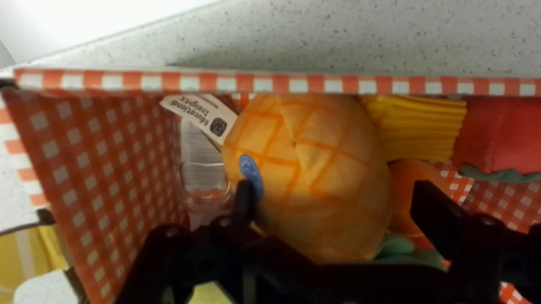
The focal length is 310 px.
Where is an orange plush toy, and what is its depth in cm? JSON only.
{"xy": [304, 156], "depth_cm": 13.5}
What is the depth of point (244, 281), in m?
0.099
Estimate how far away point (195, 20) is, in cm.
17.1
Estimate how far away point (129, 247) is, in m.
0.163
